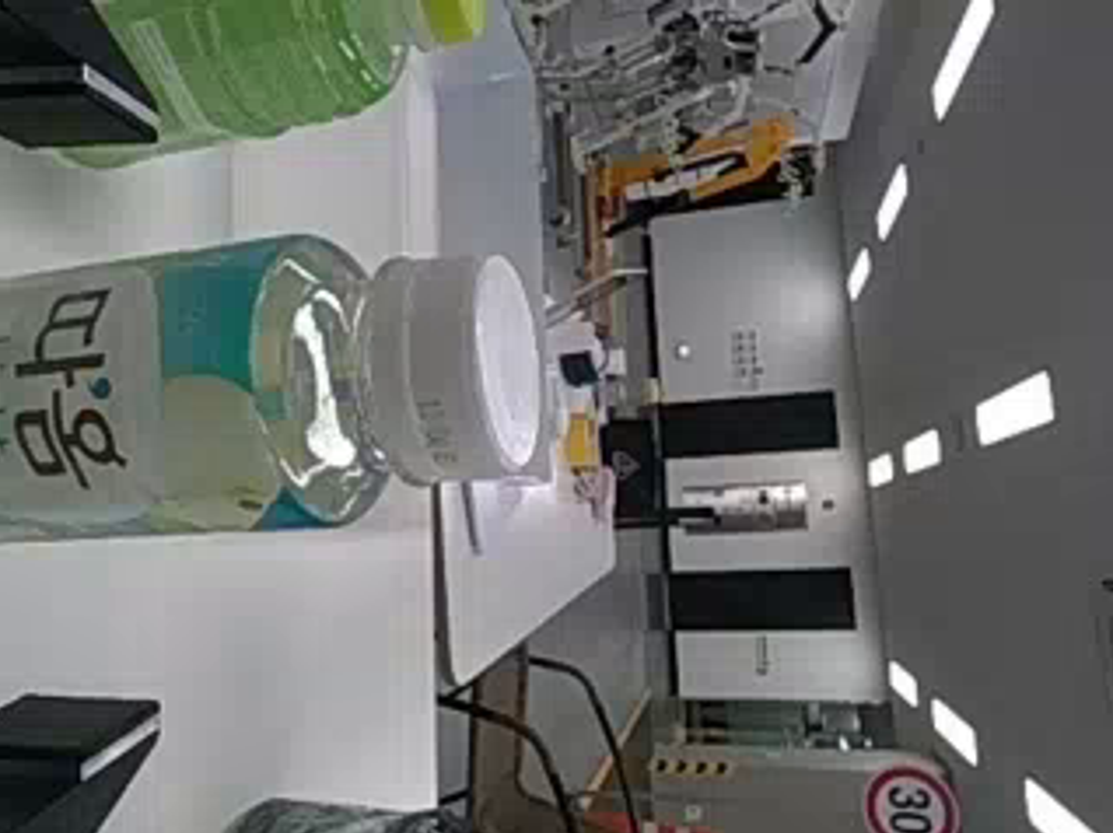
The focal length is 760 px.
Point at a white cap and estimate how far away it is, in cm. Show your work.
Pixel: (456, 372)
Edges: (448, 261), (460, 477)
Span in pixels = √((460 - 448)² + (477 - 261)²) = 216 px
Actual span ≈ 4.0 cm
Depth = focal length · actual span / span in pixels = 760 · 4.0 / 216 = 14.1 cm
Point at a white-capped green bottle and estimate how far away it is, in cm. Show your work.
Pixel: (197, 393)
Edges: (208, 253), (220, 529)
Span in pixels = √((220 - 208)² + (529 - 253)²) = 276 px
Actual span ≈ 4.9 cm
Depth = focal length · actual span / span in pixels = 760 · 4.9 / 276 = 13.5 cm
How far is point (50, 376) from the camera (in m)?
0.13
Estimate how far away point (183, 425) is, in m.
0.13
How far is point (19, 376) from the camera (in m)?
0.13
